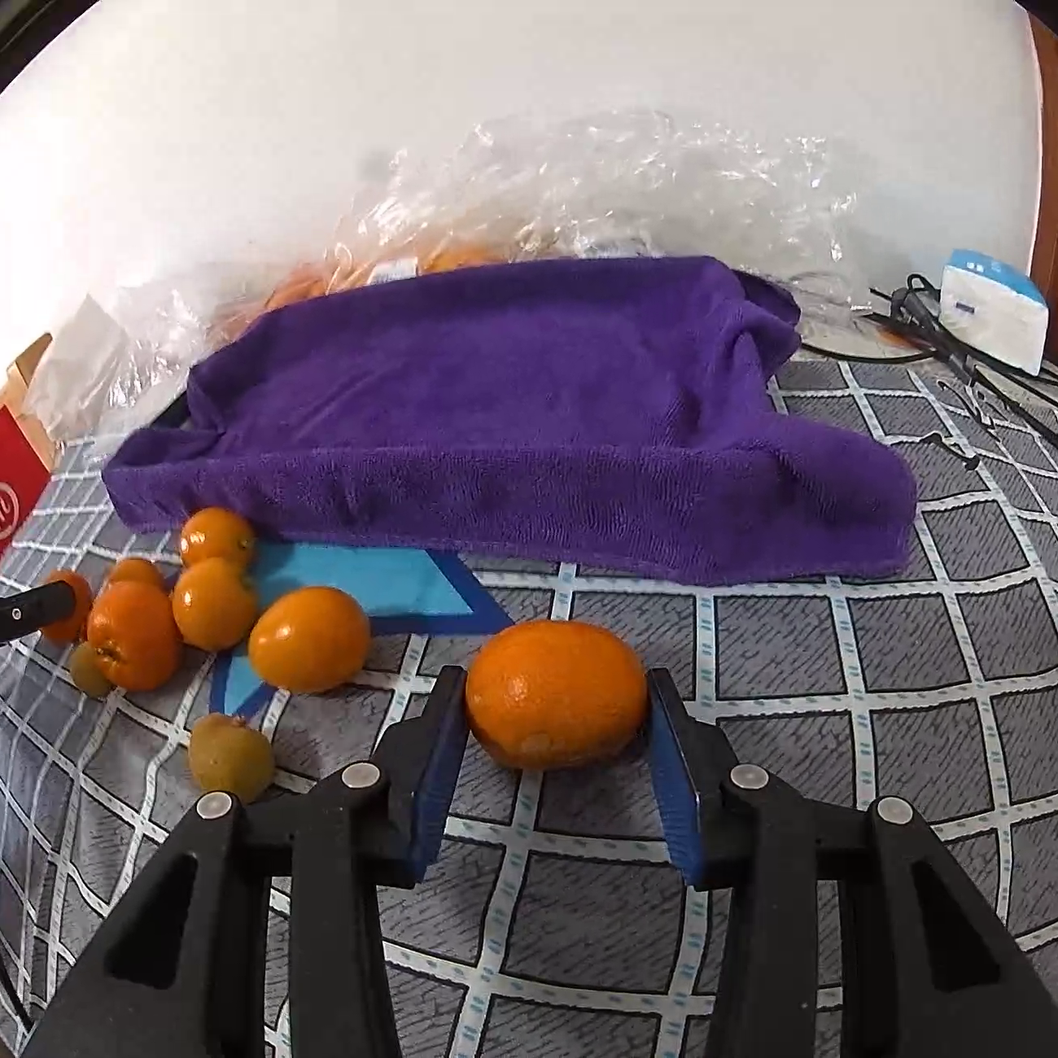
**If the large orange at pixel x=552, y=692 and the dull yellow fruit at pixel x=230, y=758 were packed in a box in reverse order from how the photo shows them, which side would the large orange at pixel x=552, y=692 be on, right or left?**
left

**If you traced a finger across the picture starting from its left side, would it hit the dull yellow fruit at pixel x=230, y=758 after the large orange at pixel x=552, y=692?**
no

